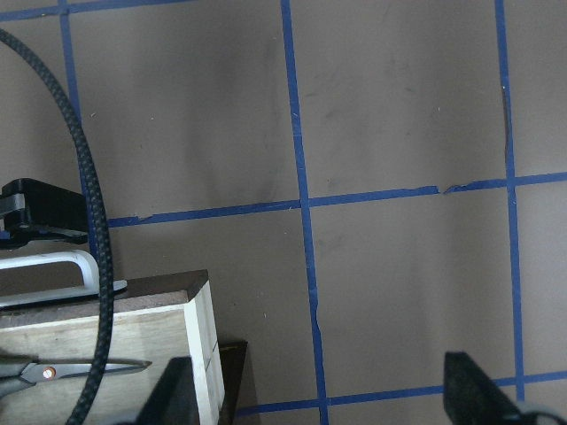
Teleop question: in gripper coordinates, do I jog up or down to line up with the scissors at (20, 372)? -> Shift down.
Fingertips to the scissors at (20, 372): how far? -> Distance is 31.8 cm.
